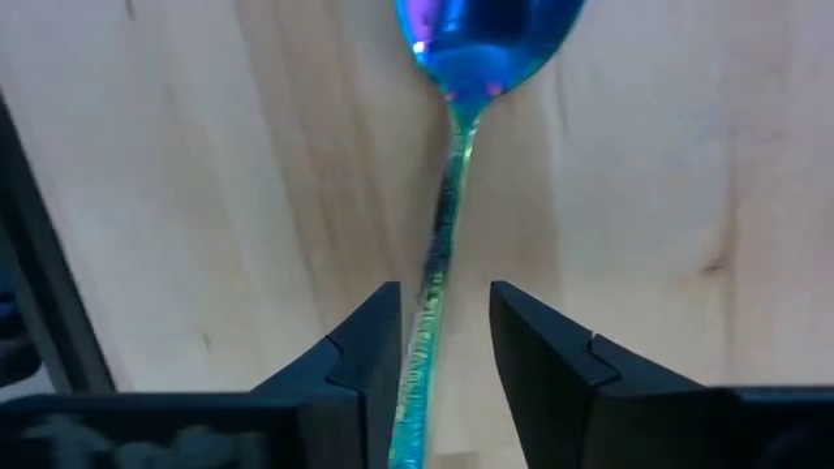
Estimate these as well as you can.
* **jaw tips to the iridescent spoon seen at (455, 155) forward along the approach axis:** 0.5 inches.
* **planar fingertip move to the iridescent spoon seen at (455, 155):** Left 0.0 inches, up 1.4 inches.
